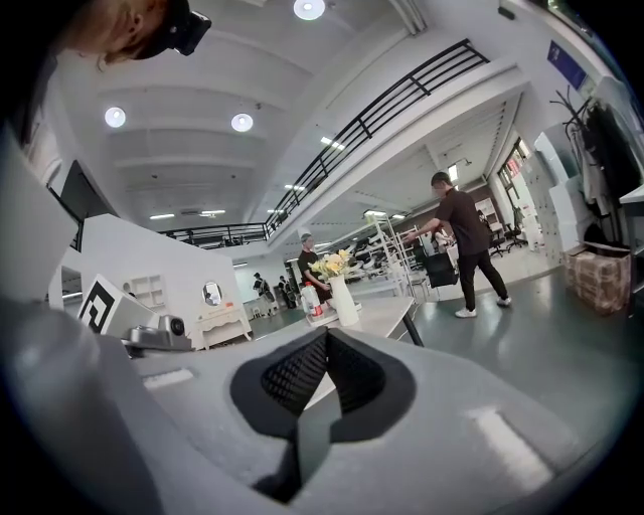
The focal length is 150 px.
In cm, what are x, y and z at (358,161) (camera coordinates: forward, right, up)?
(253.0, 59.9, 167.6)

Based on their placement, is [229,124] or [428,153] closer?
[428,153]

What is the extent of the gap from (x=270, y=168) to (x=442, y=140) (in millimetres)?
5538

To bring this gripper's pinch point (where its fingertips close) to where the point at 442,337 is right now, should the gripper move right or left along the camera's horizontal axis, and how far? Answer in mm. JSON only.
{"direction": "right", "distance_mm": 1239}

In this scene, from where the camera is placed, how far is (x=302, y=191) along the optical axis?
428.2 cm

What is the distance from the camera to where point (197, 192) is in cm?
553.7

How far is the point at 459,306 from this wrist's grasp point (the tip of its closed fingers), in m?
2.620

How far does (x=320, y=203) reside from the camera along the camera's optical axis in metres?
3.501

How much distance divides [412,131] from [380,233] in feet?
5.856

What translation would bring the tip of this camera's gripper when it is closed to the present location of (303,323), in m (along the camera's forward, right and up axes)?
(0.842, -0.144, -0.418)

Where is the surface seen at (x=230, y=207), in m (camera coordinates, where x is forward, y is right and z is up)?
(7.661, -5.409, 2.545)

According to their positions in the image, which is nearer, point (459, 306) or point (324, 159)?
point (459, 306)

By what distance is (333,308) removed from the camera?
3.299 ft

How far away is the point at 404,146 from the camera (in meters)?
1.974

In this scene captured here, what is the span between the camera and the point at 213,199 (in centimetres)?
647.2

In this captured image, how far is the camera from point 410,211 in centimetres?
609.4

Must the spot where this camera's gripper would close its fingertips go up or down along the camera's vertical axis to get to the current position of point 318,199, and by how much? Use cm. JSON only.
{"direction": "up", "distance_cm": 131.5}

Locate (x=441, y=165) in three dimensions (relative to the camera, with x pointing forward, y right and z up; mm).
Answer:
(3071, 2982, 2257)

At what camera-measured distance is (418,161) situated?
2.839 metres

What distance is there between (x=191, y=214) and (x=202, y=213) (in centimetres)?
62.4

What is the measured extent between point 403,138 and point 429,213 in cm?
470.0

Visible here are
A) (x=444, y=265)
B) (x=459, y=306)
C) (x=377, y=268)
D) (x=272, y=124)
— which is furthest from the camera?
(x=272, y=124)

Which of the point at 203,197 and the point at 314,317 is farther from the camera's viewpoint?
the point at 203,197

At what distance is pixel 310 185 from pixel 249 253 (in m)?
3.491

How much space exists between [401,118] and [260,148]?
17.455ft

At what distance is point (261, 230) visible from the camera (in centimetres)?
664.9

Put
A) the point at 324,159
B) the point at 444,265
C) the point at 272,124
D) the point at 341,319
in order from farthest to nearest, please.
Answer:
the point at 272,124 → the point at 324,159 → the point at 444,265 → the point at 341,319
